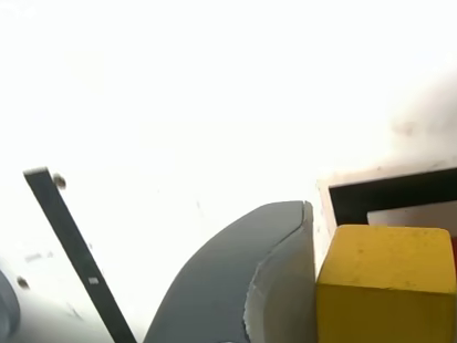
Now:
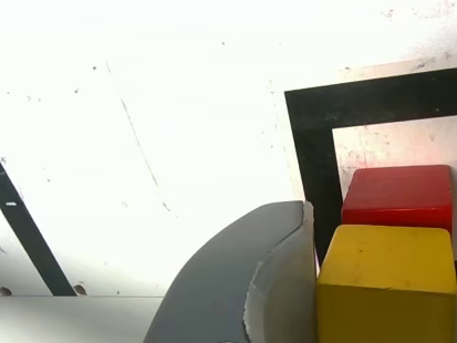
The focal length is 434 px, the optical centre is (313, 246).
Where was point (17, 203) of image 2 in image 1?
[99, 279]
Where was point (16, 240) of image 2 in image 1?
[94, 310]
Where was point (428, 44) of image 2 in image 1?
[440, 151]
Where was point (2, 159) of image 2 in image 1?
[89, 245]
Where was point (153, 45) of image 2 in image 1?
[223, 157]
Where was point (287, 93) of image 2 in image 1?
[330, 188]
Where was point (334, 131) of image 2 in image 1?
[368, 214]
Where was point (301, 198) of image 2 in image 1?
hidden
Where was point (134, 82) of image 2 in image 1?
[207, 183]
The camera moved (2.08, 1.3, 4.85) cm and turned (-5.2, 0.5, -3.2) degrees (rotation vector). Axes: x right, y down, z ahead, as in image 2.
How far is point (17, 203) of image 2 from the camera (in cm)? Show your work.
Same point in image 1: (99, 279)
Lens distortion: small
With the camera's turn undone = (99, 279) rotated by (5.2, -0.5, 3.2) degrees = (94, 227)
Shift in x = 94 - 17 = 77 px
Pixels from centre = 94 - 313 = -219 px
Depth = (focal length * move right - pixels from centre * move ahead) / shift = (434 * 2.08 - (-219) * 4.85) / 77 = (902.72 - (-1062.15)) / 77 = 1964.87 / 77 = 25.5 cm
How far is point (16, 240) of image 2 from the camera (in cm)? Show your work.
Same point in image 1: (94, 310)
Lens distortion: small
With the camera's turn undone = (94, 310) rotated by (5.2, -0.5, 3.2) degrees = (89, 258)
Shift in x = 89 - 16 = 73 px
Pixels from centre = 89 - 313 = -224 px
Depth = (focal length * move right - pixels from centre * move ahead) / shift = (434 * 2.08 - (-224) * 4.85) / 73 = (902.72 - (-1086.4)) / 73 = 1989.12 / 73 = 27.2 cm
